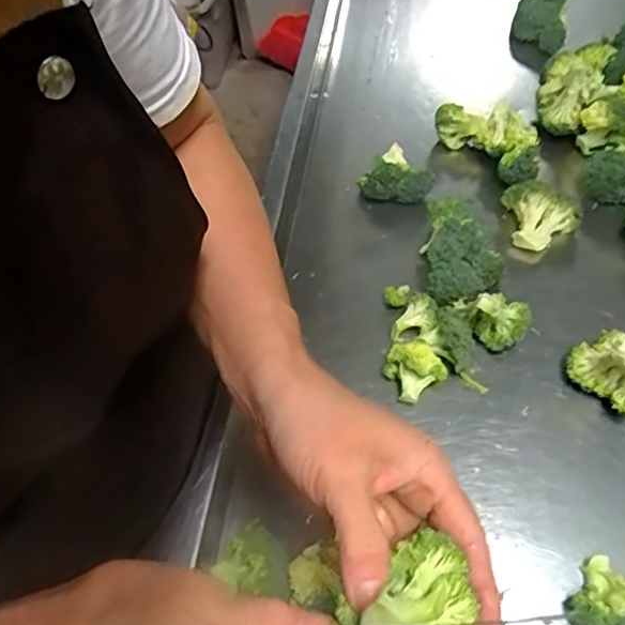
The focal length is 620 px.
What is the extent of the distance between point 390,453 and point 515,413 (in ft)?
0.806

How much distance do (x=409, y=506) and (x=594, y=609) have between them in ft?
0.626

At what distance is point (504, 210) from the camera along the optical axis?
0.581m

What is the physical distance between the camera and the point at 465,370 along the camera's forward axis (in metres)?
0.494

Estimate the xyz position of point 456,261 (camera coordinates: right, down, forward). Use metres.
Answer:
(0.118, -0.042, 0.504)

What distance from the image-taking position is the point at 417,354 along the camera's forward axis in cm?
47.3

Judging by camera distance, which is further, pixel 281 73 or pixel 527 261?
pixel 281 73

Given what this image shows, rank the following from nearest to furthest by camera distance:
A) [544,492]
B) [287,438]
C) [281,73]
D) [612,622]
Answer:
[287,438]
[612,622]
[544,492]
[281,73]

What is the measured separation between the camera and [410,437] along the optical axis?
0.875 ft

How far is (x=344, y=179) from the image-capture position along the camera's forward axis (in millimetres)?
629

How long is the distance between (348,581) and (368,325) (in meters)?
0.304

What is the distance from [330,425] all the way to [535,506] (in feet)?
0.819

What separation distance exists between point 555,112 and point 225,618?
56.9 cm

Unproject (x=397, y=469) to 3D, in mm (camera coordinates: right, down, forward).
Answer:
(37, 68, 267)

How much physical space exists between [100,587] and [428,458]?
0.143 meters

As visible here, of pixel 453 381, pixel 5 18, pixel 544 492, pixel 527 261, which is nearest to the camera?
pixel 5 18

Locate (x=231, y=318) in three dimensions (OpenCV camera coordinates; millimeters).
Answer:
(-42, 3, 321)

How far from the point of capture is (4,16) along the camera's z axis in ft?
0.628

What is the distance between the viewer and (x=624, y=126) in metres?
0.577

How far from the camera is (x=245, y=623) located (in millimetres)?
233

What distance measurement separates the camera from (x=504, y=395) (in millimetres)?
483

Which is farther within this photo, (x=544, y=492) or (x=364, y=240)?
(x=364, y=240)
